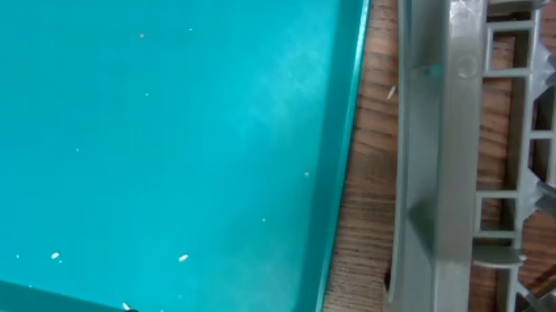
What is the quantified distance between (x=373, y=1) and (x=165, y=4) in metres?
0.103

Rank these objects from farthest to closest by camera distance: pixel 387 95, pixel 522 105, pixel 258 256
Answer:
1. pixel 258 256
2. pixel 387 95
3. pixel 522 105

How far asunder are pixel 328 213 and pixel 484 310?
91mm

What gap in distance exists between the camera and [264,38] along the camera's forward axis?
21.3 cm

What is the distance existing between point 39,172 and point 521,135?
25.4 cm

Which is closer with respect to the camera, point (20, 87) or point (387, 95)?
point (387, 95)

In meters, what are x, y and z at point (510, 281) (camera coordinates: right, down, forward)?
(0.105, 0.057, 0.192)

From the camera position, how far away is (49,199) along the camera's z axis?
0.817ft

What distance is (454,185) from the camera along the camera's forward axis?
110 mm

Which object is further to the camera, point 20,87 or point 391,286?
point 20,87

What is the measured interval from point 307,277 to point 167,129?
4.32 inches

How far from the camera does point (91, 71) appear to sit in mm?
231

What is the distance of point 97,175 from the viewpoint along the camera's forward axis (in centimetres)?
24.1

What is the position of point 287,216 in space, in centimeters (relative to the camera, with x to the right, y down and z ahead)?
(0.5, 3.2, 22.4)

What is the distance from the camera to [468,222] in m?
0.111

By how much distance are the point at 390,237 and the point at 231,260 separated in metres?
0.086

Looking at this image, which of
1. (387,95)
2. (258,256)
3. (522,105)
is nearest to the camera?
(522,105)

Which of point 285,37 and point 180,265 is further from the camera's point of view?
point 180,265

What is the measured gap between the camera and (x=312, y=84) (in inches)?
8.33

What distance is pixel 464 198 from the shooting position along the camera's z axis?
4.33 inches

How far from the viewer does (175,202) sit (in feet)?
0.770

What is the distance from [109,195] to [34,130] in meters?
0.059

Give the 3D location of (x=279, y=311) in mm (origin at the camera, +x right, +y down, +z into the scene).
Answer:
(1, 87, 233)
